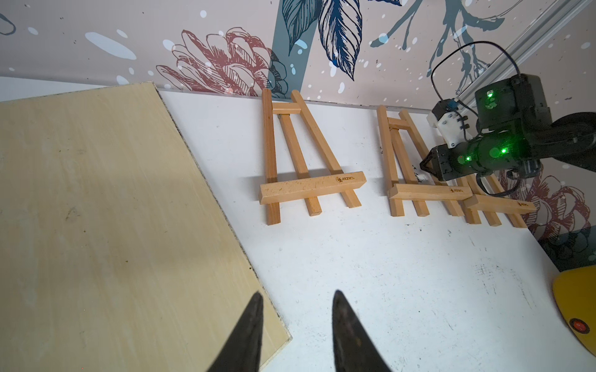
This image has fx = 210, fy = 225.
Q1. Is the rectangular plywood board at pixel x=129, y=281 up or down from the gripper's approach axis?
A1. It's down in the gripper's frame.

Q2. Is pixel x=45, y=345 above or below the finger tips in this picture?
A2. Pixel x=45, y=345 appears below the finger tips in the picture.

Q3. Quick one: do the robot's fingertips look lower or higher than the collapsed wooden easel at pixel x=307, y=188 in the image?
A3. In the image, the robot's fingertips appear lower than the collapsed wooden easel at pixel x=307, y=188.

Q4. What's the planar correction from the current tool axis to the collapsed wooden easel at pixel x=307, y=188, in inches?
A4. It's 0.7 in right and 2.7 in down.

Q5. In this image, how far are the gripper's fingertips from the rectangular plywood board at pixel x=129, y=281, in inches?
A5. It measures 9.3 in.

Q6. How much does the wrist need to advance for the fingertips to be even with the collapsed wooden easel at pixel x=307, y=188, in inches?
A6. Close to 9.0 in.

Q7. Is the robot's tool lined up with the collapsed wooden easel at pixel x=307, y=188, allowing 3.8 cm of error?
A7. no

